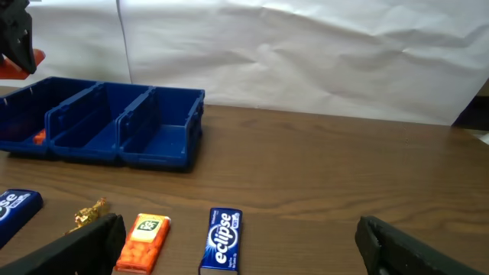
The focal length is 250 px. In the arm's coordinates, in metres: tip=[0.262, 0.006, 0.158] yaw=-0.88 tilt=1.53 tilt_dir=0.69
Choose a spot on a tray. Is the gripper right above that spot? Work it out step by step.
Tray: pixel (164, 141)
Going straight down, the gripper lands: below the image
Error right in the image ≈ -0.136 m
Error up in the image ≈ 0.312 m
Image right, in the arm's axes = (cos(yaw), sin(yaw)) = (cos(-0.88), sin(-0.88)) = (0.637, -0.771)
Image up, in the arm's axes = (-sin(yaw), cos(yaw)) = (0.771, 0.637)
Move = error right × image right + error up × image up = -0.136 × (0.637, -0.771) + 0.312 × (0.771, 0.637) = (0.154, 0.304) m
Goal = tip + move = (0.262, 0.006) + (0.154, 0.304) = (0.416, 0.310) m
Distance to move = √(0.154² + 0.304²) = 0.341 m
Lined up (within 0.02 m)? 0.341 ≥ 0.02, so no
